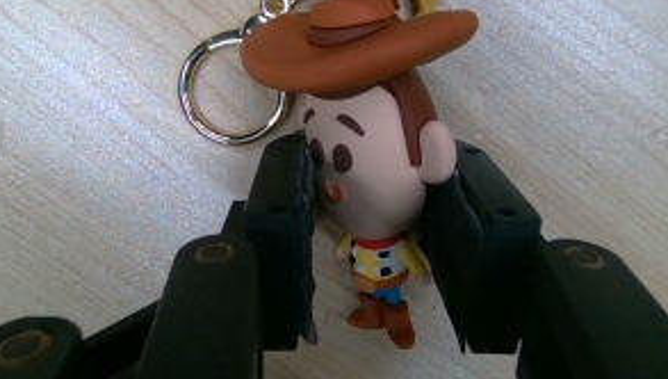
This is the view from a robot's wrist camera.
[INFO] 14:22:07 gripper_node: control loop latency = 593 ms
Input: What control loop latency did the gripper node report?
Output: The gripper node reported a control loop latency of 593 ms.
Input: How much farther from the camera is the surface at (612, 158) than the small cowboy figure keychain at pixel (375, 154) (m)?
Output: 0.033m
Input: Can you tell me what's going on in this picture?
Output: A black two-fingered gripper is closed around the head of a small cowboy figure keychain with a brown hat, above a pale surface.
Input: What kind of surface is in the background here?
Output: It is a pale, light-coloured surface with a faint wood-like grain.
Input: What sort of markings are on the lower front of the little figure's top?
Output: It has dark spots on white patches.
